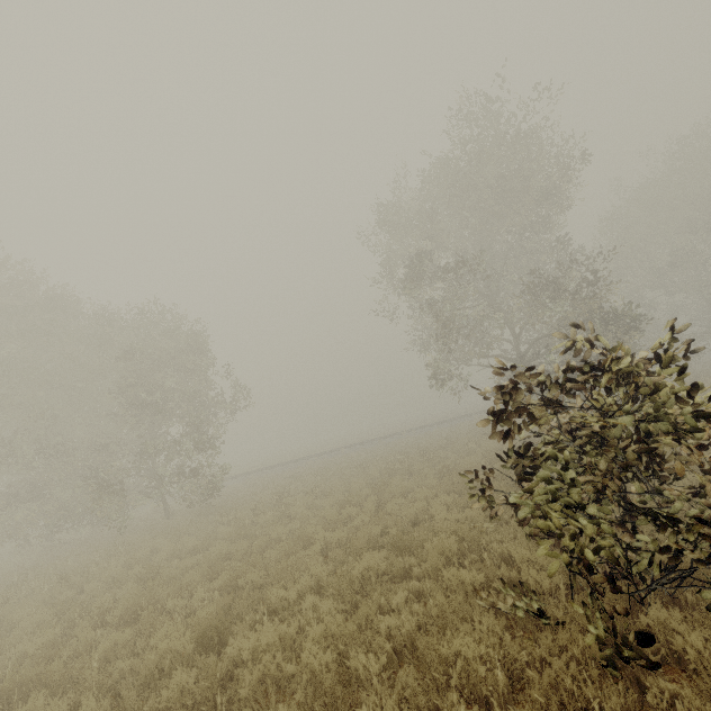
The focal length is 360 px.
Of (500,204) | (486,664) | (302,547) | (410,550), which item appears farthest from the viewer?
(500,204)

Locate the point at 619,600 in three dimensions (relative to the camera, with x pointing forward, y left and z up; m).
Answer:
(4.45, -3.25, -3.01)

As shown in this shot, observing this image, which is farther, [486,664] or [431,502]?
[431,502]

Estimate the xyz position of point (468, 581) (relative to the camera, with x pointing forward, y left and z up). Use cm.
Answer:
(553, -173, -345)

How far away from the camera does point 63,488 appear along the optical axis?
1739 cm

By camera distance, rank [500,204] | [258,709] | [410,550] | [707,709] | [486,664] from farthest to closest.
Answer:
[500,204]
[410,550]
[258,709]
[486,664]
[707,709]

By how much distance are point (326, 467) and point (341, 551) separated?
1518 centimetres

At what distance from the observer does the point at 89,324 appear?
19.3 meters

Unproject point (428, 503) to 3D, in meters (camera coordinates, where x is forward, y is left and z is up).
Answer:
(11.50, -2.32, -4.72)

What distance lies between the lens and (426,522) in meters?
9.54

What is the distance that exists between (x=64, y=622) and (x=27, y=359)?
602 inches

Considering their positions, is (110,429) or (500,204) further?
(110,429)

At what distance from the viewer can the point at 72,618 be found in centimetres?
845

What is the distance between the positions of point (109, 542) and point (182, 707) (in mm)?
15512

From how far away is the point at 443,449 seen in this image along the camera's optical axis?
2068 cm

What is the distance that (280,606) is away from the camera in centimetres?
665

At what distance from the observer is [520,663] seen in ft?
13.3

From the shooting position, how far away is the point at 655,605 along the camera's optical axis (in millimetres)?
4138

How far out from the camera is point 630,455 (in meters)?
3.38

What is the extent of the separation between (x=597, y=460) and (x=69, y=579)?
1470 centimetres

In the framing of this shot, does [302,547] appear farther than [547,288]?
No

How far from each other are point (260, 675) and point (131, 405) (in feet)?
49.5
